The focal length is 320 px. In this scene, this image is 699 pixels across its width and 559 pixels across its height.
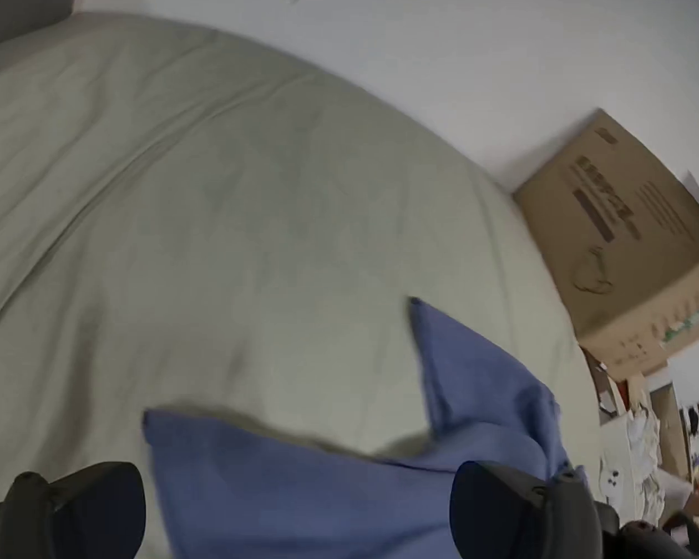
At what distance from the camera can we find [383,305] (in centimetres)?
28.8

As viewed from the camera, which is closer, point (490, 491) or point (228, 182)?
point (490, 491)

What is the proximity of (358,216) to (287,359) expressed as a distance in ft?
0.658

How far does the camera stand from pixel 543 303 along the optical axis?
592mm

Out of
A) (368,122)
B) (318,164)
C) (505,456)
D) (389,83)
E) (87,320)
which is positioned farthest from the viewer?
(389,83)

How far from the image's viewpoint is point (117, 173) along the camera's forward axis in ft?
0.686

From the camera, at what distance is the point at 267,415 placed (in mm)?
172

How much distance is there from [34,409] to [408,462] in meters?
0.245

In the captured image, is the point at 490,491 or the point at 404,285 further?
the point at 404,285

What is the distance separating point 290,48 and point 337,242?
0.713 metres

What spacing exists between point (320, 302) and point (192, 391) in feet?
0.399

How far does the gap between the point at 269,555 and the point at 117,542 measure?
117mm

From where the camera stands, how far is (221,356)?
0.177 metres

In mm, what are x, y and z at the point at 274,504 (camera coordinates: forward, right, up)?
(140, -38, -123)

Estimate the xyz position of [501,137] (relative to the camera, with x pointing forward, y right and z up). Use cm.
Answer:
(89.4, 49.5, 46.1)

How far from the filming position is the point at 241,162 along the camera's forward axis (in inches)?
11.80

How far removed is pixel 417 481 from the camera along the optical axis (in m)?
0.194

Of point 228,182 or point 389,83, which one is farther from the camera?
point 389,83

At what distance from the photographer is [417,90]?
0.799 m

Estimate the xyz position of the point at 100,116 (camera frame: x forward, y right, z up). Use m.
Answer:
(0.235, -0.248, 0.186)

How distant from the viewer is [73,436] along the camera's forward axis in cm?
10.2

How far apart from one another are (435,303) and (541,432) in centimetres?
19.9

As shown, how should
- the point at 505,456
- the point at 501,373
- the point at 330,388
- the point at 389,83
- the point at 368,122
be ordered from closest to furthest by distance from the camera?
the point at 330,388 < the point at 505,456 < the point at 501,373 < the point at 368,122 < the point at 389,83
